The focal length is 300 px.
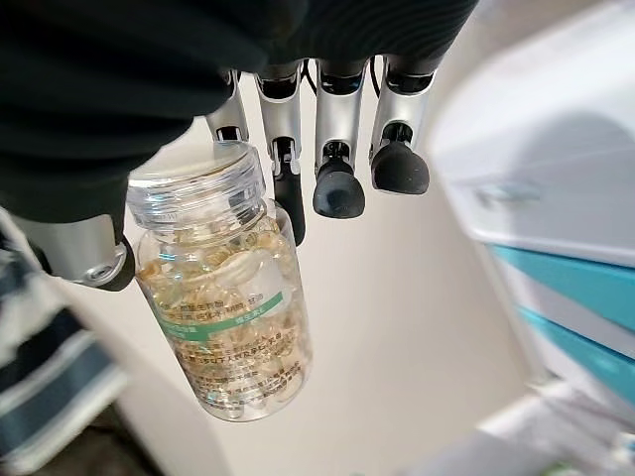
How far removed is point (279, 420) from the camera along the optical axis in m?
0.621

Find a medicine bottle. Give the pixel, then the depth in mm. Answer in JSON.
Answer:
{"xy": [230, 298], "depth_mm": 80}

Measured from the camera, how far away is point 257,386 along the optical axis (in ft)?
0.306

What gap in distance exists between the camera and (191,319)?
3.20 inches

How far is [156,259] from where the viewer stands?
8.1 cm

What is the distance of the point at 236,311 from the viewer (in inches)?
3.21

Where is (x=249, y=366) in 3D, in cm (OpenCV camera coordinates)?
(-1.9, 3.7, 8.9)

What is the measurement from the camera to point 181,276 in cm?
7.9

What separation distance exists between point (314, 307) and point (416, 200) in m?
0.281

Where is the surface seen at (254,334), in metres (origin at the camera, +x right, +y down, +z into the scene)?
(-0.017, 0.027, 0.086)

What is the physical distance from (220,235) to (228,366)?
3.8 centimetres

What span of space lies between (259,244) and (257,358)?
34mm

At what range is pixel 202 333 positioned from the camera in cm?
8.3

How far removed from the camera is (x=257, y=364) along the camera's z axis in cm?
9.0
